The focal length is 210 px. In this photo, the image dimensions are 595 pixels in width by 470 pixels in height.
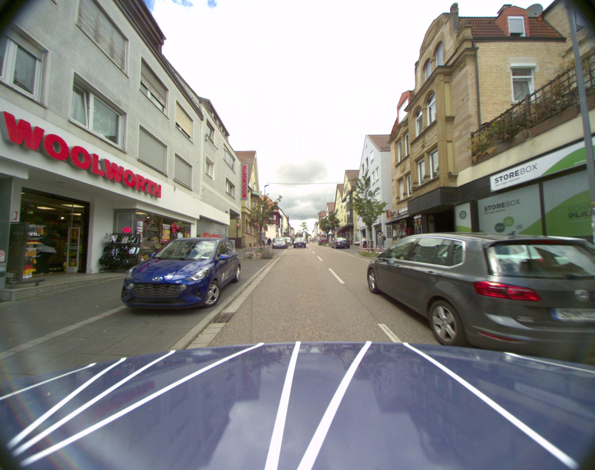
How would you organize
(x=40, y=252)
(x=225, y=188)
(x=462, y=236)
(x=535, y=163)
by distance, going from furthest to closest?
(x=225, y=188) → (x=462, y=236) → (x=535, y=163) → (x=40, y=252)

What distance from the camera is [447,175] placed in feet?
38.4

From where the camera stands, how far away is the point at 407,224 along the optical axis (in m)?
17.2

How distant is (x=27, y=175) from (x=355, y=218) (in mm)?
33691

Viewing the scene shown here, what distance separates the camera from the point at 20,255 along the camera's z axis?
4732 mm

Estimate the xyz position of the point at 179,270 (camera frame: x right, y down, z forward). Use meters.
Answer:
(-2.43, 0.68, 4.27)

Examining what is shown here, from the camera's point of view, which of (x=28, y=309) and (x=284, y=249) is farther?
(x=284, y=249)

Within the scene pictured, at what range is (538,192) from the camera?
7744mm

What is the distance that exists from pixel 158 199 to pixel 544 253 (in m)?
11.2

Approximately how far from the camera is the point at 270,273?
9.28 meters

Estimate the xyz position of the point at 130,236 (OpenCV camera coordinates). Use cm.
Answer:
(-670, -2, 830)

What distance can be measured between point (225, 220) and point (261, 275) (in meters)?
10.5

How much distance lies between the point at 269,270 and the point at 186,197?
643 centimetres

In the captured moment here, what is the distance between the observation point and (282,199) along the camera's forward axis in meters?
15.3

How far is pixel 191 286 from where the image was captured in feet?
13.7

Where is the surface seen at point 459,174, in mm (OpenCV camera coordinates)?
(8960, -3467, 11647)

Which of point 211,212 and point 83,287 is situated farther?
point 211,212

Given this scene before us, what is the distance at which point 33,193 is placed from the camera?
6.04 m

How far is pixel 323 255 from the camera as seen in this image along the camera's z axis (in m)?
16.6

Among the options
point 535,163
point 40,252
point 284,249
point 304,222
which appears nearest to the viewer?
point 40,252

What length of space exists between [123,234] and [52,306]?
4100mm

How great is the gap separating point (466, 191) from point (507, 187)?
2.46 m

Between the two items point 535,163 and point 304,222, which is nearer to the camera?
point 535,163
